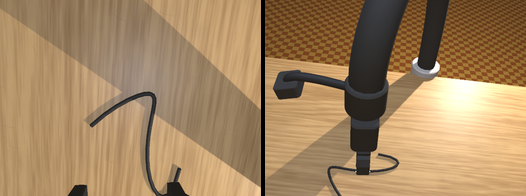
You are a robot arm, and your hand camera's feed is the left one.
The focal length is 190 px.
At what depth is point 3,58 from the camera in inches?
10.10

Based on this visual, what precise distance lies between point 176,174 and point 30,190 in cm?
21.8

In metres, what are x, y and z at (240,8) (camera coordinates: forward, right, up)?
(0.232, 0.135, 0.110)

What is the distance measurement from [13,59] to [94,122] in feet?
0.429

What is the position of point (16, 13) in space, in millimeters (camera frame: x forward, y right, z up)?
(245, -138, 104)

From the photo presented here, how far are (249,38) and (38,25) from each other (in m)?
0.266

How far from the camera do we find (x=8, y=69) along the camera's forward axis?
0.849 ft

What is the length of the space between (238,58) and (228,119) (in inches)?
3.27

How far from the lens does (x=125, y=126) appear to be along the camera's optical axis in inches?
10.52

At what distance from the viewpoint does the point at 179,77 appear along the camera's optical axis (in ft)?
0.824

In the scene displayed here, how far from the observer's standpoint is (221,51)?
0.243 m

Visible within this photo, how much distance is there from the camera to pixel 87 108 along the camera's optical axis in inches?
10.41

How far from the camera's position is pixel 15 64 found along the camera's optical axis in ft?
0.844

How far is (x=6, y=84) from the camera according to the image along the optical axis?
0.263m

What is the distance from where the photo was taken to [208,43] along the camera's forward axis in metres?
0.241

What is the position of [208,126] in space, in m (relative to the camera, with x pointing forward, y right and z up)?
(0.262, 0.109, -0.039)
